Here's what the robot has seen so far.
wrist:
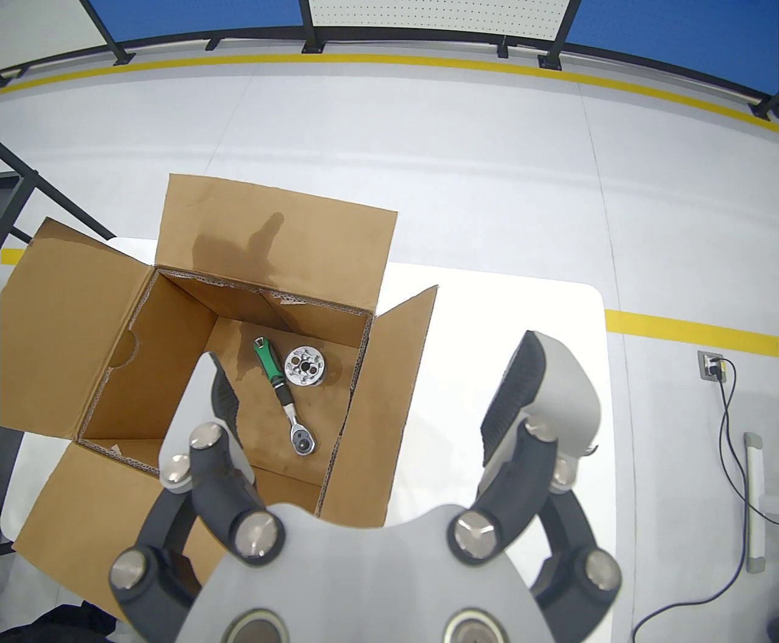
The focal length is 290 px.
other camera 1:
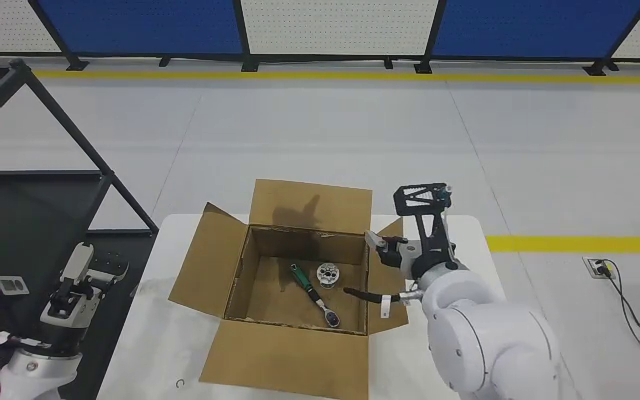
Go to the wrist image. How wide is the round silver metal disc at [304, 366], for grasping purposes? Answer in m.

0.059m

